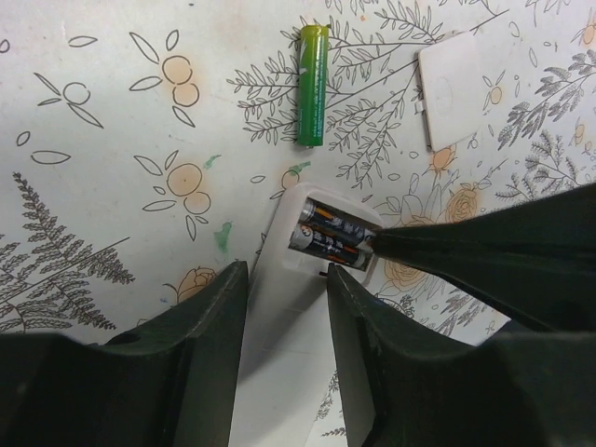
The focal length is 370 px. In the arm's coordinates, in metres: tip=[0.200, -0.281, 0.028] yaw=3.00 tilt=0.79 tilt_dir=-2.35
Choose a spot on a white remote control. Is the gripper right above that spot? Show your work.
White remote control: pixel (280, 336)
Spot straight below the gripper: (287, 270)
Offset right in the picture ~ -0.005 m
Offset up in the picture ~ -0.026 m
Picture right, in the arm's axes = (cos(yaw), sin(yaw)) = (cos(3.00), sin(3.00)) = (-0.990, 0.141)
Picture up, in the arm's axes = (-sin(yaw), cos(yaw)) = (-0.141, -0.990)
Move = offset right * picture right + offset up * picture up = -0.005 * (-0.990, 0.141) + (-0.026) * (-0.141, -0.990) = (0.009, 0.025) m
Goal = tip + move = (0.200, -0.281) + (0.009, 0.025) = (0.209, -0.256) m
Length of the move = sqrt(0.009**2 + 0.025**2) = 0.027 m
Lined up (within 0.02 m)? 0.027 >= 0.02, so no
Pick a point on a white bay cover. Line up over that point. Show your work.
White bay cover: pixel (452, 88)
Spot straight below the gripper: (287, 270)
Offset right in the picture ~ 0.092 m
Offset up in the picture ~ 0.075 m
Picture right, in the arm's axes = (cos(yaw), sin(yaw)) = (cos(3.00), sin(3.00)) = (-0.990, 0.141)
Picture up, in the arm's axes = (-sin(yaw), cos(yaw)) = (-0.141, -0.990)
Move = offset right * picture right + offset up * picture up = 0.092 * (-0.990, 0.141) + 0.075 * (-0.141, -0.990) = (-0.102, -0.061) m
Goal = tip + move = (0.200, -0.281) + (-0.102, -0.061) = (0.098, -0.342) m
Length of the move = sqrt((-0.102)**2 + (-0.061)**2) = 0.119 m
Already lined up (within 0.02 m)? 0.119 >= 0.02, so no
